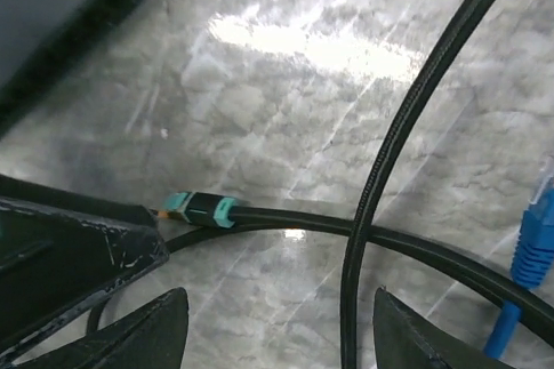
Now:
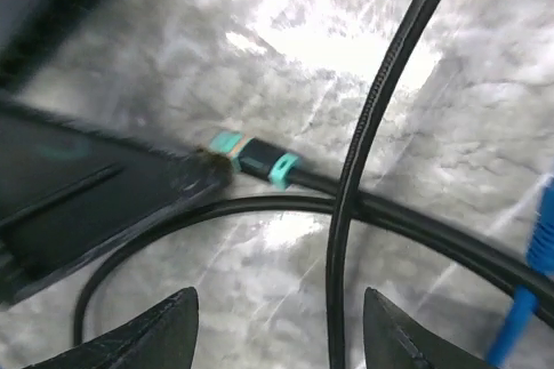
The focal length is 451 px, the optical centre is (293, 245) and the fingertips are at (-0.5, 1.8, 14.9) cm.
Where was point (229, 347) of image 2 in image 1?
[246, 349]
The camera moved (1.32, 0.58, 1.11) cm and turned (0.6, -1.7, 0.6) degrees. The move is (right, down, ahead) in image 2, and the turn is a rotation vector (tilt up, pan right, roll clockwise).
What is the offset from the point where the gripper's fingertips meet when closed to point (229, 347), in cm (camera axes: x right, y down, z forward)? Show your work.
Match in image 1: (246, 349)
Lens distortion: small
With the camera's turn undone = (246, 349) rotated by (-0.6, 1.7, -0.6) degrees = (261, 354)
Shift in x = 261 - 229 = 32 px
Pixels from centre = 261 - 293 = -32 px
Depth = (focal length · move right - pixels from centre · move ahead) / shift = (451 · 1.32 - (-32) · 1.11) / 32 = (595.32 - (-35.52)) / 32 = 630.84 / 32 = 19.7 cm
Right of the camera = (x - centre x) · depth / focal length = (229 - 293) · 19.7 / 451 = -2.8 cm
Down from the camera = (y - centre y) · depth / focal length = (347 - 245) · 19.7 / 451 = 4.5 cm
Offset = (right, down, depth) - fingertips = (-2.8, 4.5, 19.7) - (-0.5, 1.8, 14.9) = (-2.3, 2.7, 4.8) cm
Would the fingertips close on that exact spot? no
